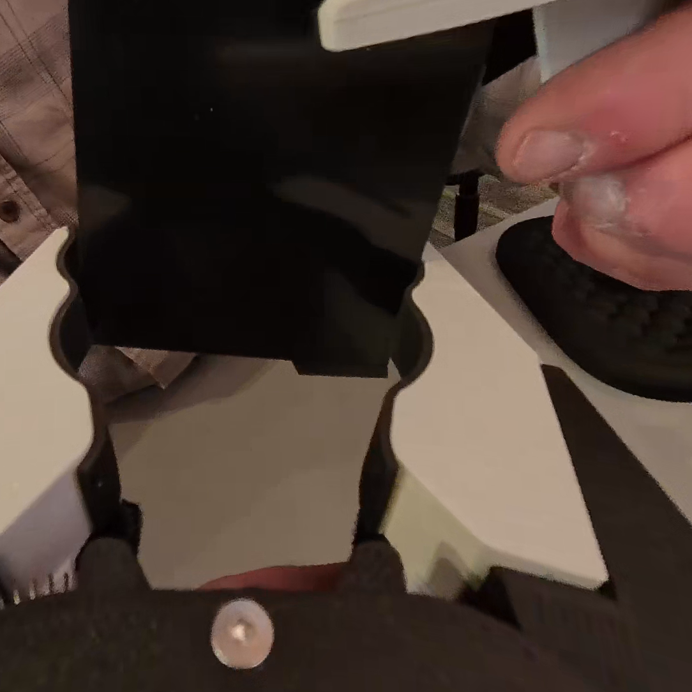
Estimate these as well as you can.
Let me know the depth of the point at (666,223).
About 0.101 metres
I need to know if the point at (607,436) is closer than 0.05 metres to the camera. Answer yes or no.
No
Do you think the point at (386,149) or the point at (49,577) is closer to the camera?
The point at (49,577)
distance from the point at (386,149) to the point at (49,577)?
About 0.086 metres
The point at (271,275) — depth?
About 0.106 metres
